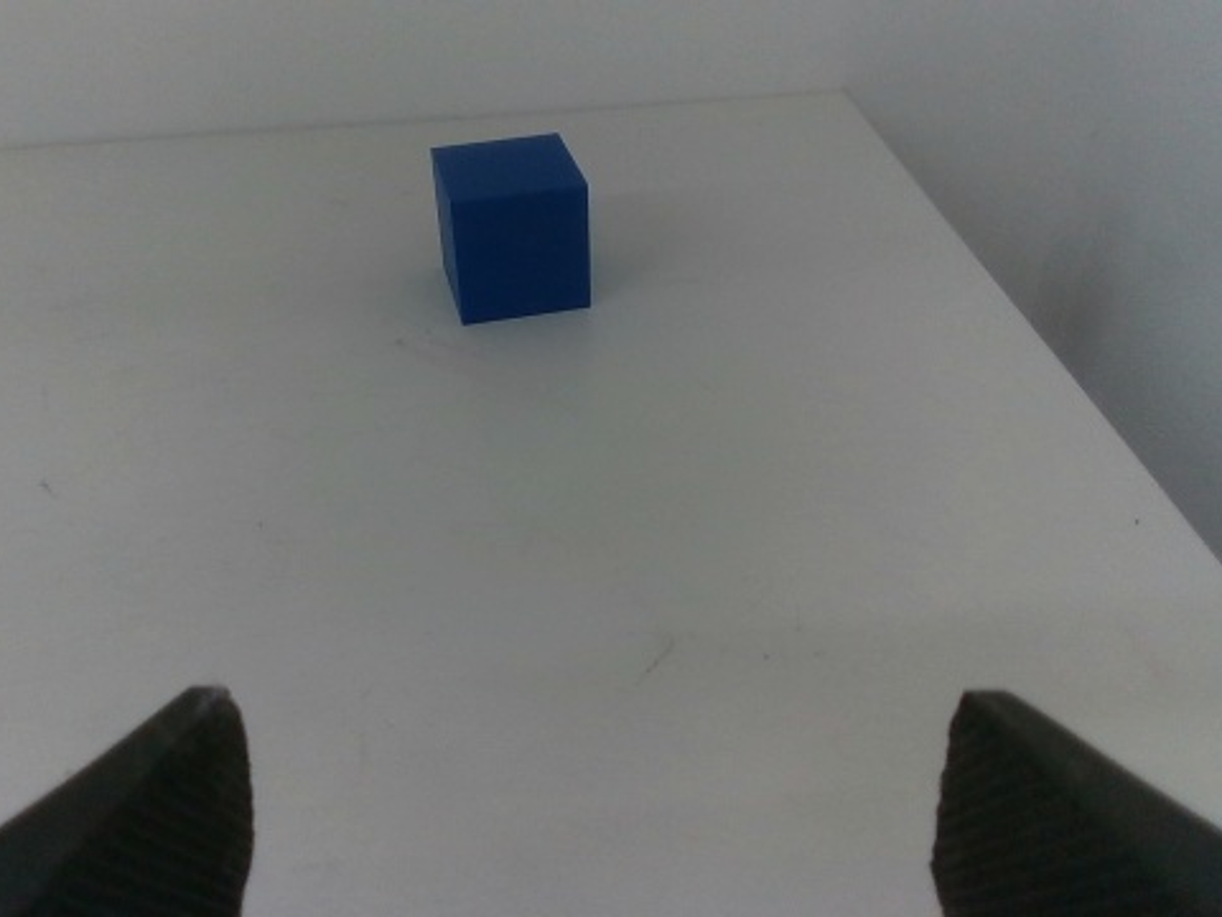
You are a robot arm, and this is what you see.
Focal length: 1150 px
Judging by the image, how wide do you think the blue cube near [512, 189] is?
Approx. 5.6 cm
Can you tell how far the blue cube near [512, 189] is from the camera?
Approx. 42.0 cm
